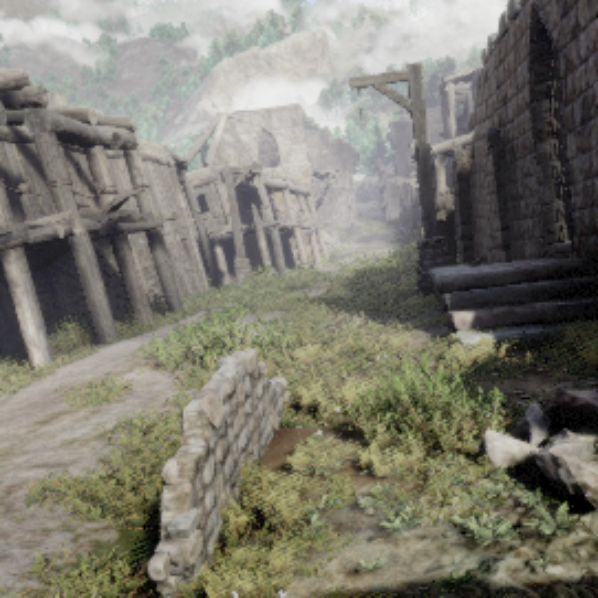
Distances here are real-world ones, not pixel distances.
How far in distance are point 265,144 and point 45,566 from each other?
59.0 m

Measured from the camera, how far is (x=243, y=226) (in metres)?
36.1

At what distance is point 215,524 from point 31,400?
18.8 ft

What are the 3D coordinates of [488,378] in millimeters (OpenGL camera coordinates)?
(2152, -923, -7829)

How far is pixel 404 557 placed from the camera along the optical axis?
441 centimetres

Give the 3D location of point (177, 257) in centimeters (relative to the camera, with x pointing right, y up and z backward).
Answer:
(-454, 141, -2756)

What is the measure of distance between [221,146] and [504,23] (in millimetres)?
25490

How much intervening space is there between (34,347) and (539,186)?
1005cm

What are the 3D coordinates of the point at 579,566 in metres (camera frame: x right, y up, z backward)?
(1.69, -1.60, -3.98)

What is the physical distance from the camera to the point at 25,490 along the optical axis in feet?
20.2

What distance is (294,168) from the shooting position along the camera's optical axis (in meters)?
56.2

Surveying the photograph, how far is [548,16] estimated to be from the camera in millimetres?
12246

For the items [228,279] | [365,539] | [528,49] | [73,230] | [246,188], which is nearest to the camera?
[365,539]

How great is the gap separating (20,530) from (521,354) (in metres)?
6.25

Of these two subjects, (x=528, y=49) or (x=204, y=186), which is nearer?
(x=528, y=49)

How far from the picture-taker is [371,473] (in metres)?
5.80

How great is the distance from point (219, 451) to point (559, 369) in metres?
4.31

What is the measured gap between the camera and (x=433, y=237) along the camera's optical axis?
618 inches

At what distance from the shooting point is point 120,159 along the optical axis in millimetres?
24816

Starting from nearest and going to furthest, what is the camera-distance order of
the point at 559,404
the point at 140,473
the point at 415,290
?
the point at 559,404, the point at 140,473, the point at 415,290

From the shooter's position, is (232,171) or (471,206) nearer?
(471,206)

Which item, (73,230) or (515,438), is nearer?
(515,438)

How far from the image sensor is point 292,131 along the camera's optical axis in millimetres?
56075
